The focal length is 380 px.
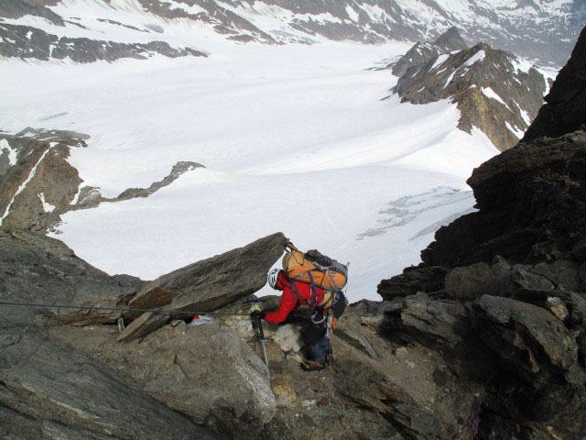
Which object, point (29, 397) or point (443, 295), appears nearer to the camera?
point (29, 397)

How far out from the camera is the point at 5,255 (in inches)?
167

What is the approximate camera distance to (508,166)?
6.33 metres

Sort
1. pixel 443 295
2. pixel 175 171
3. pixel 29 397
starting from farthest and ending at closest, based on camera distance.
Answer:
1. pixel 175 171
2. pixel 443 295
3. pixel 29 397

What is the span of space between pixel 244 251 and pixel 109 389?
2301 millimetres

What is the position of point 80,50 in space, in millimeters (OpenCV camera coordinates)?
(-35852, -28450, 64188)

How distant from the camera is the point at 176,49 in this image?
74.3 meters

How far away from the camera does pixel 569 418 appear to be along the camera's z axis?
121 inches

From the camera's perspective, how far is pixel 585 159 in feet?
17.6

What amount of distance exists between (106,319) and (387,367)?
9.52ft

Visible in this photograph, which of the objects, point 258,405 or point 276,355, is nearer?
point 258,405

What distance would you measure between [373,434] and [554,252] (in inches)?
131

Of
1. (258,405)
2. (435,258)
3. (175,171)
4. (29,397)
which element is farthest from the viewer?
(175,171)

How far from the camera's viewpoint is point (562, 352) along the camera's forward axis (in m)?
3.08

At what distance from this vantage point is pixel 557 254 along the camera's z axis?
4719mm

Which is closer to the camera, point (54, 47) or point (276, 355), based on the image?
point (276, 355)

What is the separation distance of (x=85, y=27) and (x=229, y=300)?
286 ft

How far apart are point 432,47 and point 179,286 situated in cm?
7814

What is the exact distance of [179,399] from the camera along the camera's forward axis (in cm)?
316

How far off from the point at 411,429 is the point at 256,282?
2.28 meters

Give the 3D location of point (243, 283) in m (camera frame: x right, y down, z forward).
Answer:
(-0.60, 0.77, 4.60)

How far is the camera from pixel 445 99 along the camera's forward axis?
32.1m

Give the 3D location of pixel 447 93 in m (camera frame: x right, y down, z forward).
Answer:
(13.31, -10.94, 32.88)
